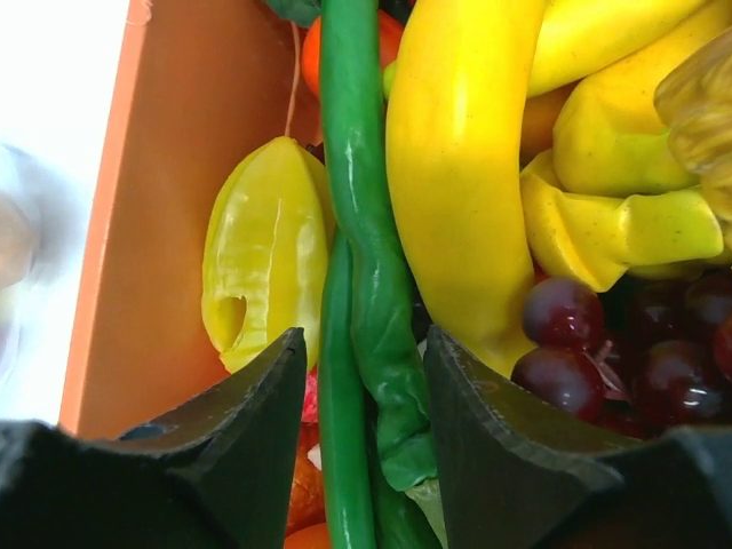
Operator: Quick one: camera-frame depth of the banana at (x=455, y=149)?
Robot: Roughly 0.116 m.
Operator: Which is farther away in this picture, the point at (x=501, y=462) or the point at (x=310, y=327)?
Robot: The point at (x=310, y=327).
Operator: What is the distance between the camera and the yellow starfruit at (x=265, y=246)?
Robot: Roughly 0.166 m.
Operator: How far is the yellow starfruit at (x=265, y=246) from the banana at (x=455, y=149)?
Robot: Roughly 0.077 m.
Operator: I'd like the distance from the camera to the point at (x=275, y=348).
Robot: Roughly 0.122 m.
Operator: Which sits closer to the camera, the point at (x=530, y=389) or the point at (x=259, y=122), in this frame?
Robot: The point at (x=530, y=389).
